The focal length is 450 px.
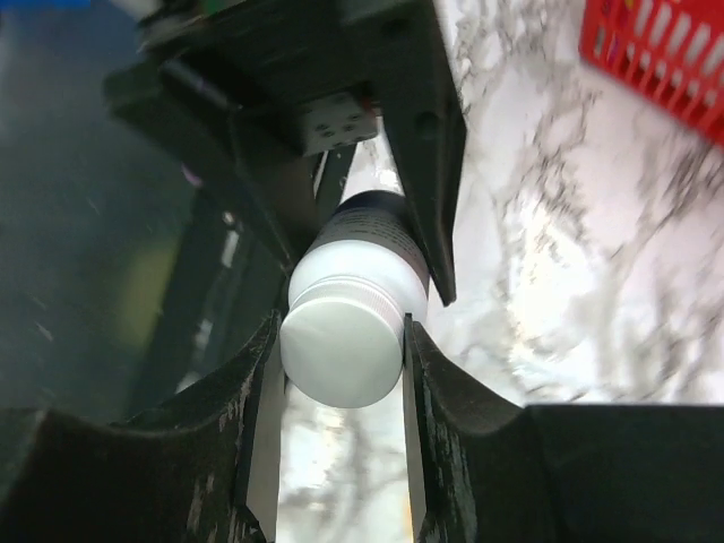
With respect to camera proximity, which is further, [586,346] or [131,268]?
[131,268]

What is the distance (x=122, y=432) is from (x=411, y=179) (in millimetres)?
122

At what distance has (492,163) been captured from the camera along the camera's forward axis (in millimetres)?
420

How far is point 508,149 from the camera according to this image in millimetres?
420

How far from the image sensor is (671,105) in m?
0.372

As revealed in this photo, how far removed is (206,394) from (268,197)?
90 mm

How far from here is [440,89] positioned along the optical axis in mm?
125

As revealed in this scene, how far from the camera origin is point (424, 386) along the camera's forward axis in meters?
0.093

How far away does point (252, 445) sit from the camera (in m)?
0.085

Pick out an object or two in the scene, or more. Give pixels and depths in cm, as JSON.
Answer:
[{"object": "white cap", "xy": [343, 355], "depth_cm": 13.3}]

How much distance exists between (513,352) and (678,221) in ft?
0.593

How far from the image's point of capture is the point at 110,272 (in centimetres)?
47.5

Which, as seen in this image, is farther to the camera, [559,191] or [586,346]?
[559,191]

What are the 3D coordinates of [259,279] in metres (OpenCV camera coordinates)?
(-0.104, 0.006, 0.440)

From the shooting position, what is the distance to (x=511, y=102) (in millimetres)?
430

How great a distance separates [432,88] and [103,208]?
486 millimetres

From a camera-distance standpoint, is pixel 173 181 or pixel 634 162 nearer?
pixel 634 162

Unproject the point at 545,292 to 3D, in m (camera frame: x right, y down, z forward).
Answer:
(0.157, 0.016, 0.385)
